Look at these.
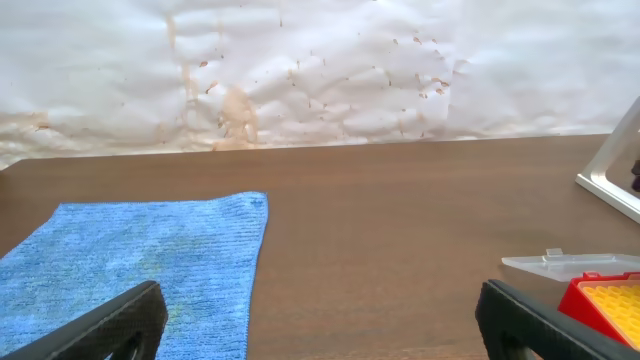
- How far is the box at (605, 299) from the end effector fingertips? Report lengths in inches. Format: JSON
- {"estimate_in": 10.2}
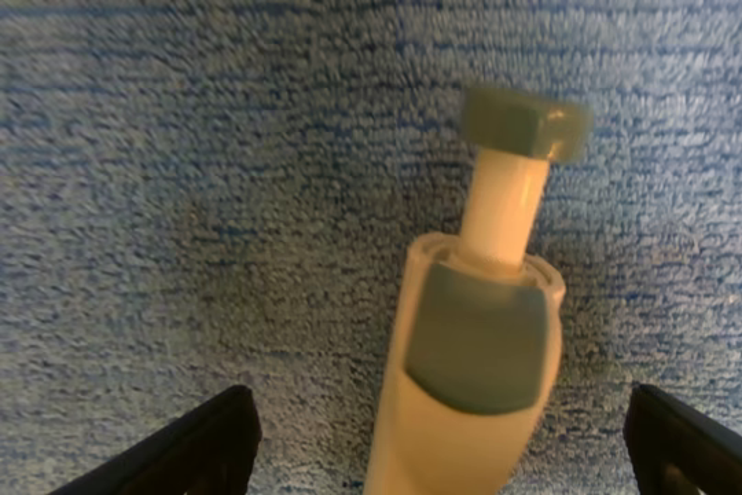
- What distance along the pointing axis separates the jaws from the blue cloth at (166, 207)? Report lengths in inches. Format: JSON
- {"estimate_in": 1.0}
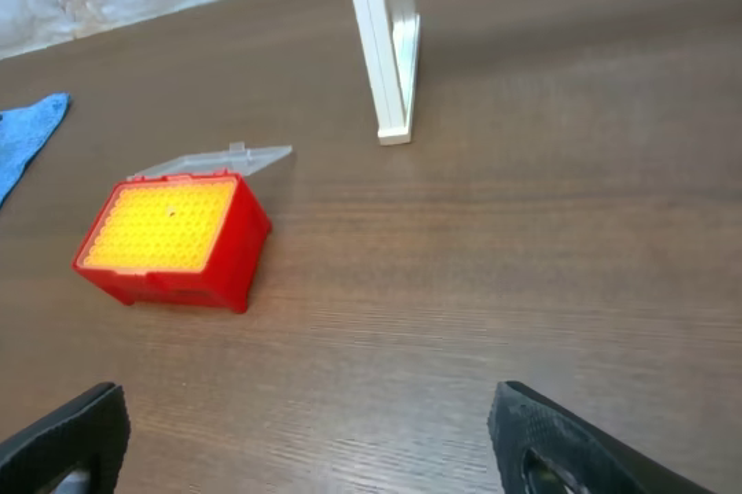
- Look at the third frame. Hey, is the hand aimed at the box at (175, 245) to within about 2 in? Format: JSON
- {"estimate": false}
